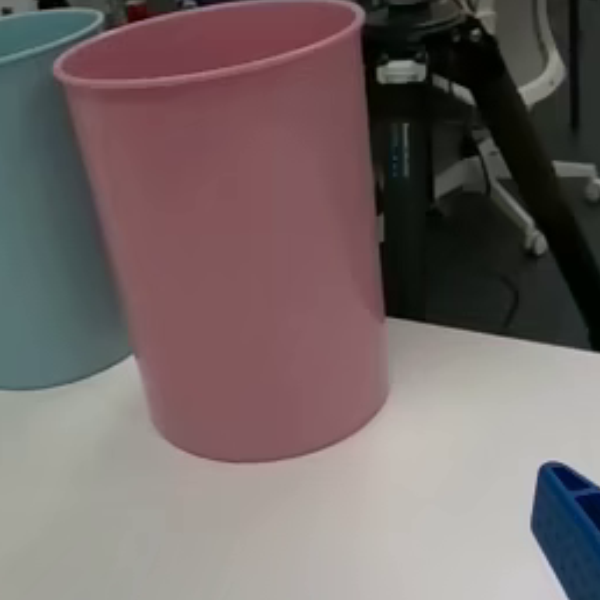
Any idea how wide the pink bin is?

It measures about 137 mm.

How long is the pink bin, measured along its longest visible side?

around 262 mm

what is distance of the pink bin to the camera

The camera is 428 mm from the pink bin.

